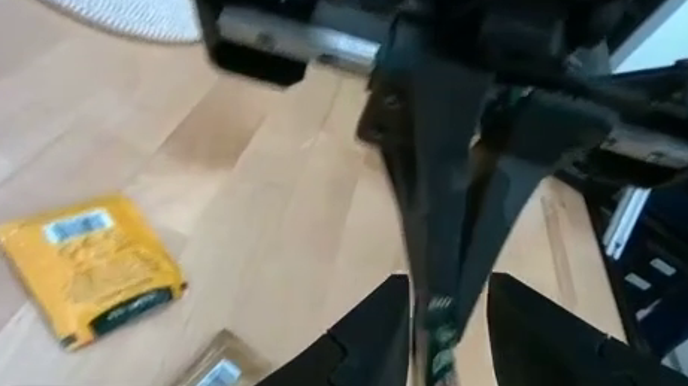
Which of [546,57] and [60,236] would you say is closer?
[546,57]

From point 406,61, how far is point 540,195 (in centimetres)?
50.6

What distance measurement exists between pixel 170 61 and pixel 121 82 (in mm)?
54

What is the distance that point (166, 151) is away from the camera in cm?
33.7

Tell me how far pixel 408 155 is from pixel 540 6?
0.061m

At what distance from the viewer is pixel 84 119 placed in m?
0.320

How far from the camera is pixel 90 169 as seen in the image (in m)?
0.299

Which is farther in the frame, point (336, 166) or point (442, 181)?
point (336, 166)

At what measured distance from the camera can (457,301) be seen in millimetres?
132

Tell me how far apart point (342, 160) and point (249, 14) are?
287 mm

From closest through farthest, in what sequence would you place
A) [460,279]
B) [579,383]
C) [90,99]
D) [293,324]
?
1. [579,383]
2. [460,279]
3. [293,324]
4. [90,99]

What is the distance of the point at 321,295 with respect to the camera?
1.053ft

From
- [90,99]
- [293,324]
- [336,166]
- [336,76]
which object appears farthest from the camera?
[336,76]

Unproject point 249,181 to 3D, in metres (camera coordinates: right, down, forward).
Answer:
(-0.067, -0.008, 0.358)

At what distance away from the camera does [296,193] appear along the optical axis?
37.4 centimetres

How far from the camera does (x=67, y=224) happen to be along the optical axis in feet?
0.871

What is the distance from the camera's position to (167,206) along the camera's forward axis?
308 mm

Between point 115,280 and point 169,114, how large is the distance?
0.481ft

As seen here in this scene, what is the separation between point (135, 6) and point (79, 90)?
115mm

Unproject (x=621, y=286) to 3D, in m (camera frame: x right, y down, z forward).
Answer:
(0.326, 0.110, 0.533)

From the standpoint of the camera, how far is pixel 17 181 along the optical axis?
10.71 inches

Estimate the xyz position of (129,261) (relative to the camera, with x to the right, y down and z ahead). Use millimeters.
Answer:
(-114, 37, 267)

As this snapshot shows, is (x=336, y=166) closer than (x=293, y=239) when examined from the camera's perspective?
No
